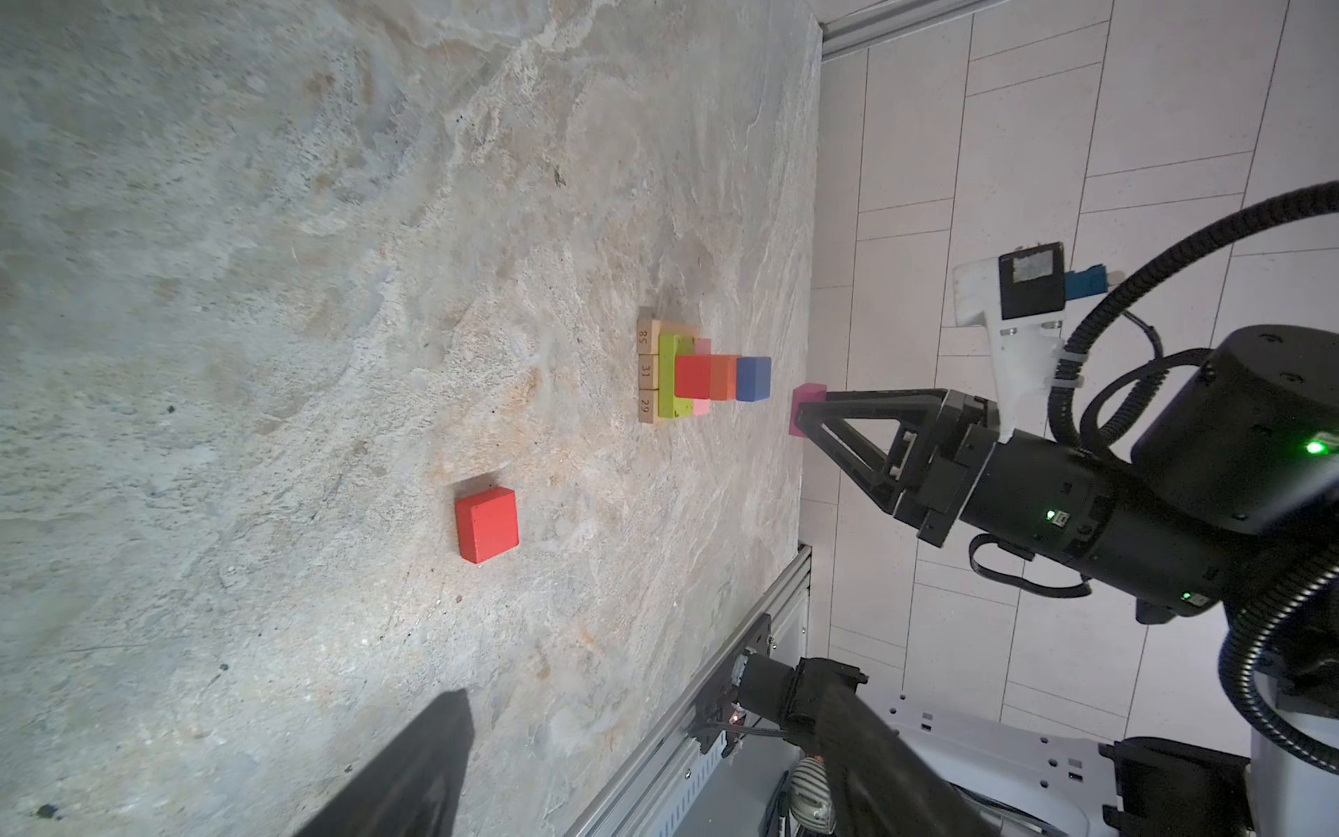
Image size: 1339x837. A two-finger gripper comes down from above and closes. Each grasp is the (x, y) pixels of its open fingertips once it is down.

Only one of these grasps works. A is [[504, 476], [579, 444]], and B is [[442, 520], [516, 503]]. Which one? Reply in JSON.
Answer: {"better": "B", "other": "finger_hits_object"}

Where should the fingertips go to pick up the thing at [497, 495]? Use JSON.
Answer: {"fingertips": [[440, 538], [519, 508]]}

